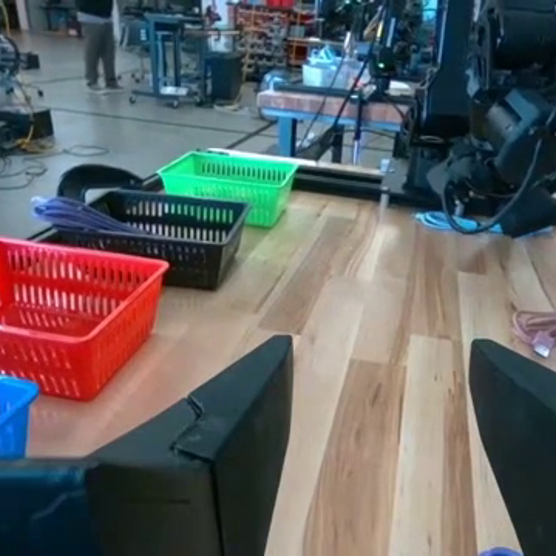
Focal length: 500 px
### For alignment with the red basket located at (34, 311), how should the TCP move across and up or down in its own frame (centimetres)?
Left: 26cm / down: 10cm.

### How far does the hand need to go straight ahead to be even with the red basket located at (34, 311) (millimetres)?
269mm.

